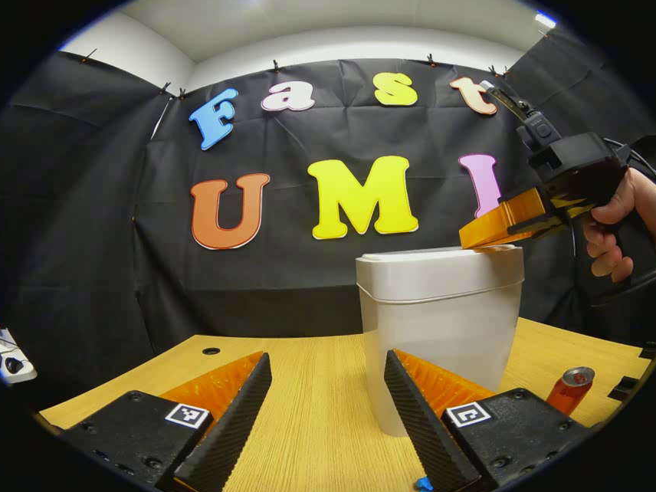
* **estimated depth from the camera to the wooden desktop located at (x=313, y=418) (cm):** 30
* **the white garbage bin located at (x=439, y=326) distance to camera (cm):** 21
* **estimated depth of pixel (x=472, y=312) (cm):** 21
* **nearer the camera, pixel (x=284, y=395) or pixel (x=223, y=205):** pixel (x=284, y=395)
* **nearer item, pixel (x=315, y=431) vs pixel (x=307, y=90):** pixel (x=315, y=431)
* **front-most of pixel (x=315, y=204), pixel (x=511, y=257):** pixel (x=511, y=257)
